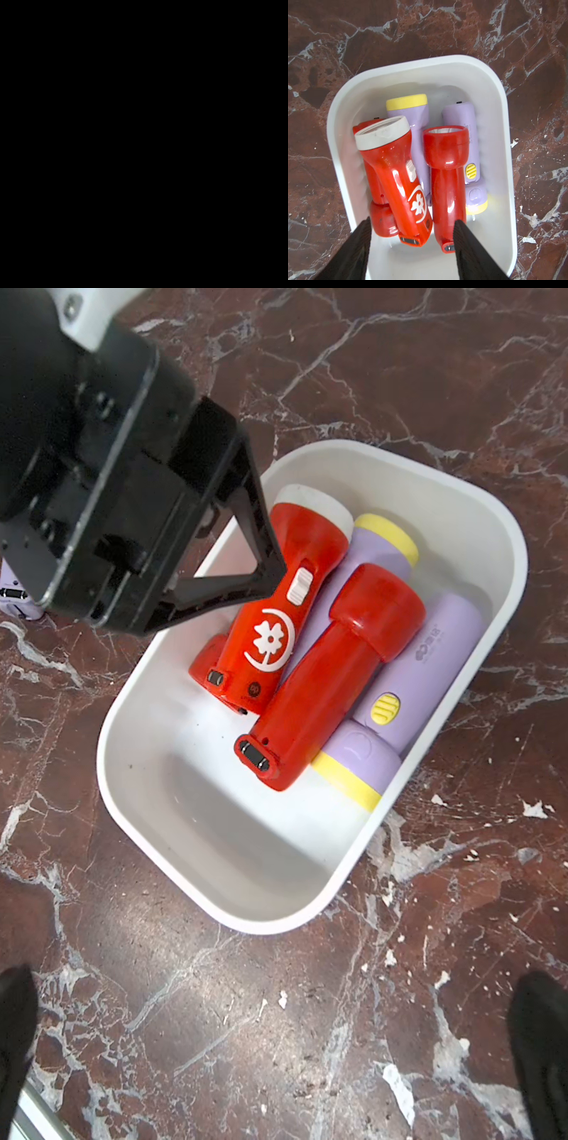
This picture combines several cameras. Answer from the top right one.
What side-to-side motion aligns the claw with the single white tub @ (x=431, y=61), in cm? About 1.7 centimeters to the right.
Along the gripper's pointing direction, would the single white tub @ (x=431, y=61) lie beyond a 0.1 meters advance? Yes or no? no
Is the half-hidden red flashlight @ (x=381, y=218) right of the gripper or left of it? Hmm, left.
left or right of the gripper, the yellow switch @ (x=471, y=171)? Going by the photo, right.
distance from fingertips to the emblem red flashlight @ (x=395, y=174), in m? 0.047 meters.
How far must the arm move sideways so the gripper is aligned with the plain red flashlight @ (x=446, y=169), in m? 0.032 meters to the right, roughly.
